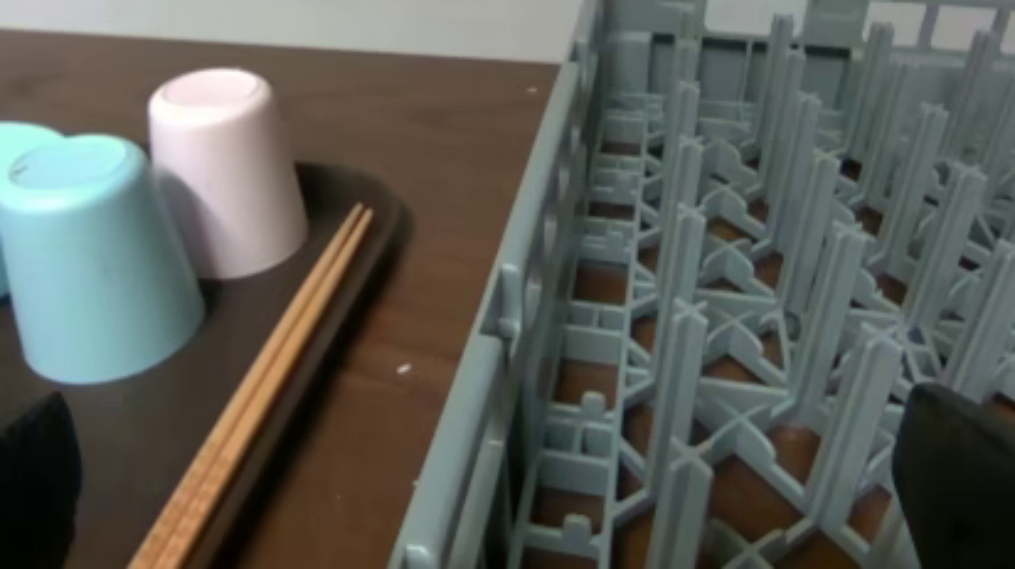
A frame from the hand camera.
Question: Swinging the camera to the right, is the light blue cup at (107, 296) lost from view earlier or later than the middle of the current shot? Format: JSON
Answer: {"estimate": "earlier"}

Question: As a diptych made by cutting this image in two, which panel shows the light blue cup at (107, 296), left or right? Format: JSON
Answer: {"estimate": "left"}

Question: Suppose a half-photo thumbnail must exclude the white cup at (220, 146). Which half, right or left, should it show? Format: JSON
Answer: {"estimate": "right"}

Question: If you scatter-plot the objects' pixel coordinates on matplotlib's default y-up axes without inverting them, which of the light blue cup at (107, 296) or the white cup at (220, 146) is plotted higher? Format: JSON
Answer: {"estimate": "the light blue cup"}

